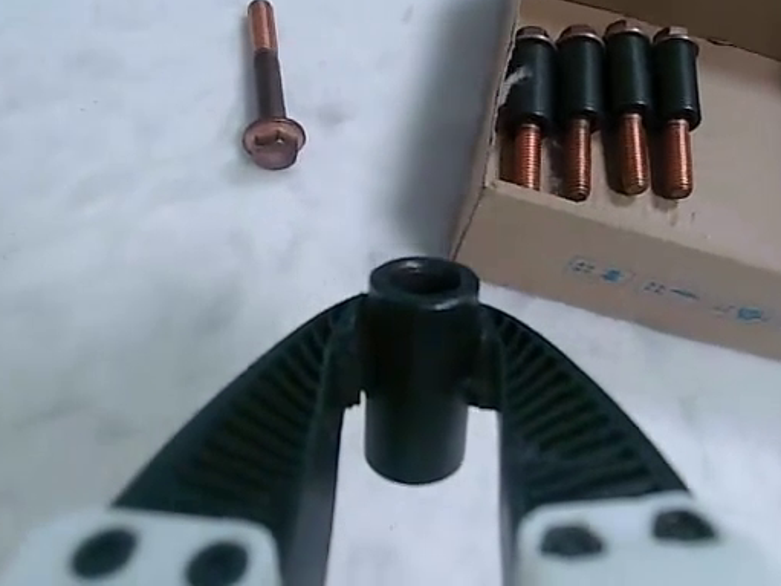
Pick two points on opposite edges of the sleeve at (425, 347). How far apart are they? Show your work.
Actual size ~ 4.3 cm
Edge pixels: (423, 257), (430, 482)
Size in pixels = sqrt((430 - 423)**2 + (482 - 257)**2) = 225 px
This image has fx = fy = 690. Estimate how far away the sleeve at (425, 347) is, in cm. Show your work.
Distance from the camera = focal length * actual size / size in pixels = 690 * 4.3 / 225 = 13.2 cm
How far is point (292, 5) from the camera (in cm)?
27.8
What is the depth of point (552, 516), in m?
0.08
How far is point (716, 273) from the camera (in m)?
0.19
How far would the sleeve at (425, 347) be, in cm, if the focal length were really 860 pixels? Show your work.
Distance from the camera = focal length * actual size / size in pixels = 860 * 4.3 / 225 = 16.4 cm
